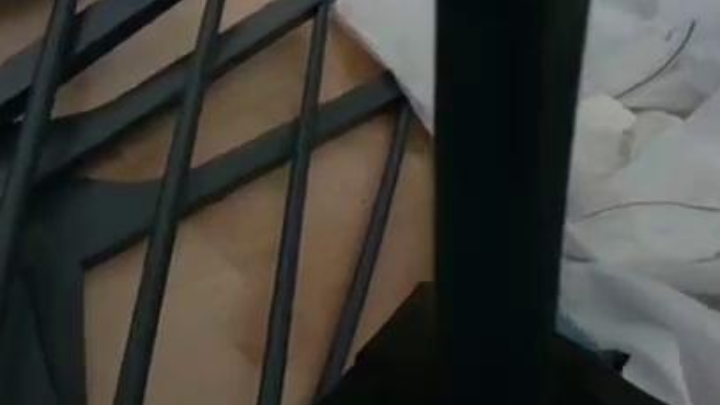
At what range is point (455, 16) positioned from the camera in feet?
0.153

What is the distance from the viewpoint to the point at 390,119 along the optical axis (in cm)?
38.9

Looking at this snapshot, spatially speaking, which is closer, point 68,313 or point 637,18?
point 68,313

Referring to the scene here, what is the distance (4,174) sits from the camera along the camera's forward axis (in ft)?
0.816

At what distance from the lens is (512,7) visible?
4.5cm

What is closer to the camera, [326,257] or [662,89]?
[326,257]

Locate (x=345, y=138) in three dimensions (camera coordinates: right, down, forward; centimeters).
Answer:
(-0.8, -4.0, 36.8)

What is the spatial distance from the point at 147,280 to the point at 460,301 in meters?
0.193

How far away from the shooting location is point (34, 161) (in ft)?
0.767

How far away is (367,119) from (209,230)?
13.4cm

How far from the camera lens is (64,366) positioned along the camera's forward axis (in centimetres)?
23.1

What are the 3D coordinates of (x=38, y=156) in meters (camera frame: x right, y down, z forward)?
(-0.127, -0.018, 0.235)

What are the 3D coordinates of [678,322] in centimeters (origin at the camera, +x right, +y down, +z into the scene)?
(12.4, 4.7, 21.3)

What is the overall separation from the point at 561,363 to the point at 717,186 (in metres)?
0.308

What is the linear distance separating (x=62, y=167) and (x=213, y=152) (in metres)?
0.077

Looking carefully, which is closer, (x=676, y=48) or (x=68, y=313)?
(x=68, y=313)

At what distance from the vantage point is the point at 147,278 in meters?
0.223

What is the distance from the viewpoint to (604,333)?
0.234m

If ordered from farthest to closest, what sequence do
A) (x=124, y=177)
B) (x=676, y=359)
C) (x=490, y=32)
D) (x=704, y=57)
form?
(x=704, y=57) → (x=124, y=177) → (x=676, y=359) → (x=490, y=32)

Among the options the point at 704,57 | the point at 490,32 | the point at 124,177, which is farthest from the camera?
the point at 704,57

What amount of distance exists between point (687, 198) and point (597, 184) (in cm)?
5.0

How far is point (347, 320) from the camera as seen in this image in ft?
0.939

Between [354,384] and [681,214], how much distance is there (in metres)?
0.298
